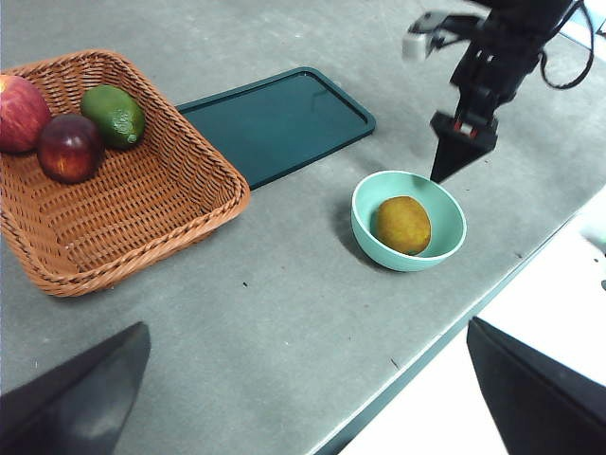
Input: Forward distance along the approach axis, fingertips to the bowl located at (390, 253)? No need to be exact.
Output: Approximately 11 in
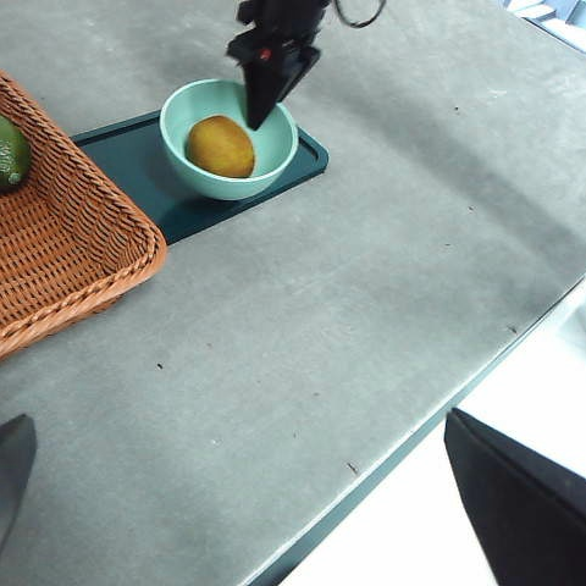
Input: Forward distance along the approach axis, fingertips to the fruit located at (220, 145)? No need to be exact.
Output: Approximately 17 in
